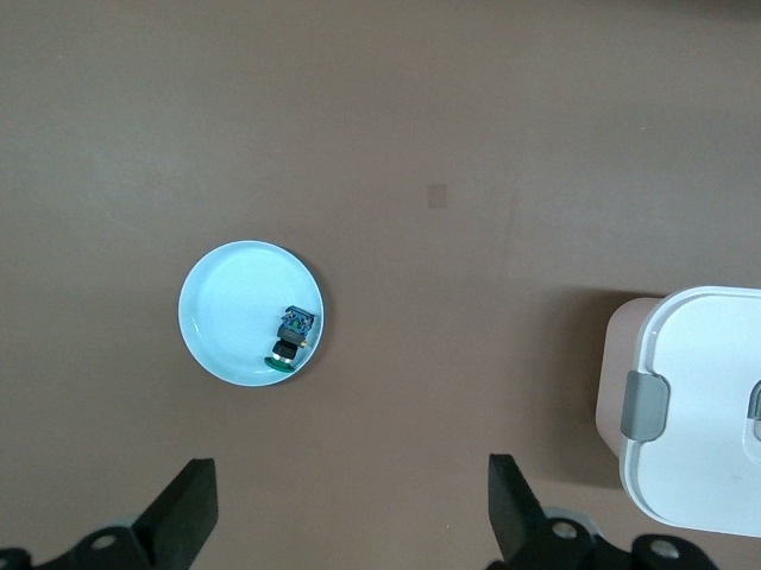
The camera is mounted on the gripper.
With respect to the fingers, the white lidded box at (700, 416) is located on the right.
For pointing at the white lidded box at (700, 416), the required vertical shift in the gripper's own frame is down.
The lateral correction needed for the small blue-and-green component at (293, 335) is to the left.
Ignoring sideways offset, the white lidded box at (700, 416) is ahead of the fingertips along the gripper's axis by 26.6 cm.
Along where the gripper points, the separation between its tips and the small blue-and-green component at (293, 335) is 40.1 cm.
